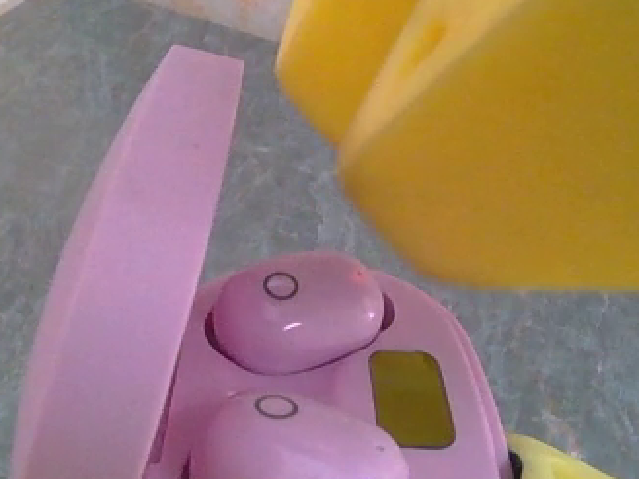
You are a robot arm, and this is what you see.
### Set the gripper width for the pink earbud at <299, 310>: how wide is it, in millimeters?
Roughly 14 mm.

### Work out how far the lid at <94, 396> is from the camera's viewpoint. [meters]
Roughly 0.050 m.

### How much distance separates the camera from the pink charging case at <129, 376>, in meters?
Roughly 0.050 m.

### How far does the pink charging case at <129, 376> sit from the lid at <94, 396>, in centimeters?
Roughly 0.3 cm.

